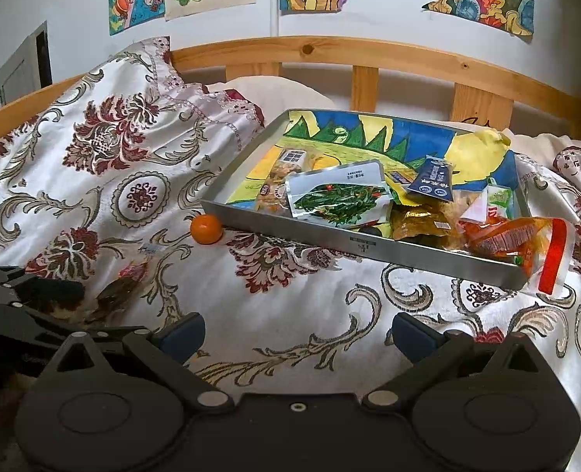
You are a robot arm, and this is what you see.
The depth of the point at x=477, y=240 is 207 mm.
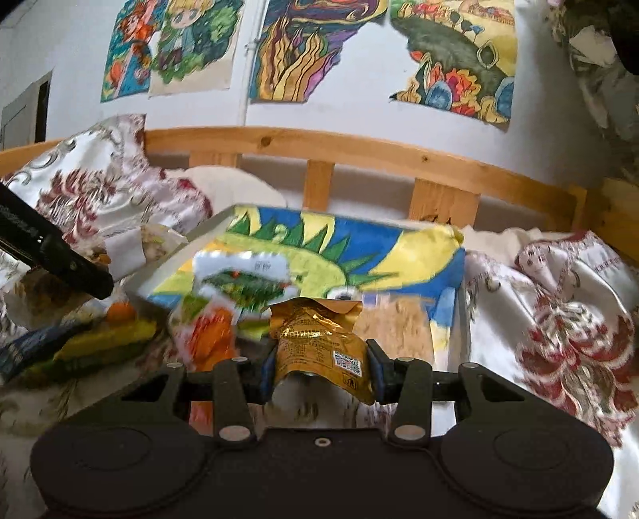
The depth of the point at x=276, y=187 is 549 mm.
